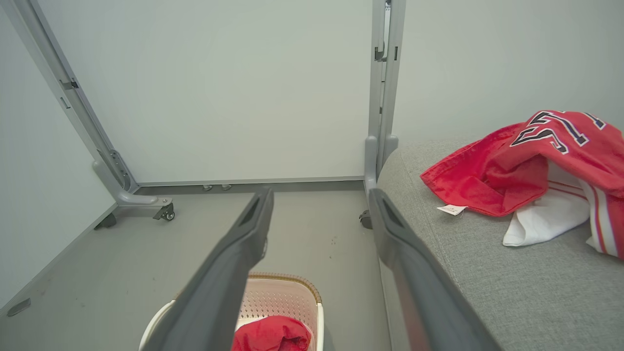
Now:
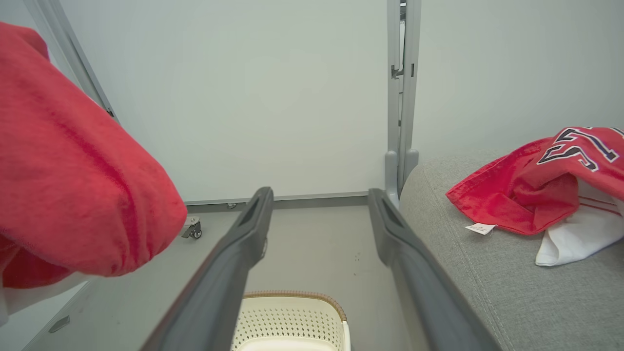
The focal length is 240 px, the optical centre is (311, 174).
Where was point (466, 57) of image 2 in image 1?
[449, 44]
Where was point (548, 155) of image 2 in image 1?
[521, 137]
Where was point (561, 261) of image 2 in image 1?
[527, 242]
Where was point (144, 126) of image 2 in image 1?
[111, 100]
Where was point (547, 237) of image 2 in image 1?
[515, 218]
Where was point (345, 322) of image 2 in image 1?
[320, 304]
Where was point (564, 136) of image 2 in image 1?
[538, 119]
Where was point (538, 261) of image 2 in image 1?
[505, 242]
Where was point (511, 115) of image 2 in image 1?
[488, 105]
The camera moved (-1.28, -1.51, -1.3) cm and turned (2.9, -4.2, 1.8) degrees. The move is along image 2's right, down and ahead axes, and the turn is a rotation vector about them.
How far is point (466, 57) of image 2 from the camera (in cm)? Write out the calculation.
Match in image 1: (449, 44)
Lens distortion: small
With the camera's turn undone = (449, 44) rotated by (-2.9, 4.2, -1.8) degrees = (465, 49)
Parallax in y = 49 - 57 = -8 px, too small to triangulate
Depth ≈ 63.6 cm
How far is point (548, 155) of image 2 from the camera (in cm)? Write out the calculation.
Match in image 1: (521, 137)
Lens distortion: too large to triangulate
Depth ≈ 26.9 cm
